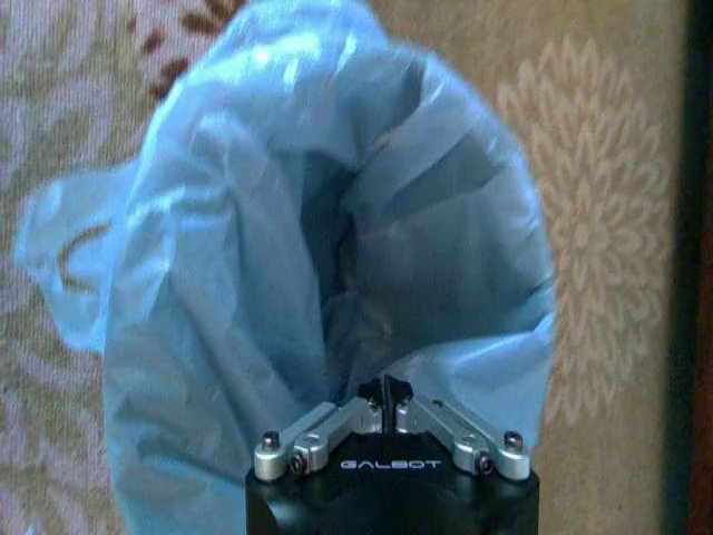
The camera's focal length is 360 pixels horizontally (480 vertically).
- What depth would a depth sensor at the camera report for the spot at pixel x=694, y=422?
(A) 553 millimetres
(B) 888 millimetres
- (A)
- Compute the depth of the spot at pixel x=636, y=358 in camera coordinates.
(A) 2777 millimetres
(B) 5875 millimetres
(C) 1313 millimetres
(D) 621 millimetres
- (D)
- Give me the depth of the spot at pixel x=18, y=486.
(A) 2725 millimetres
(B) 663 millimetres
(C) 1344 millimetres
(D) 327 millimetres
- (D)
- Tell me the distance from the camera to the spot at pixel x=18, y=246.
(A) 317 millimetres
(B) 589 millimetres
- (A)
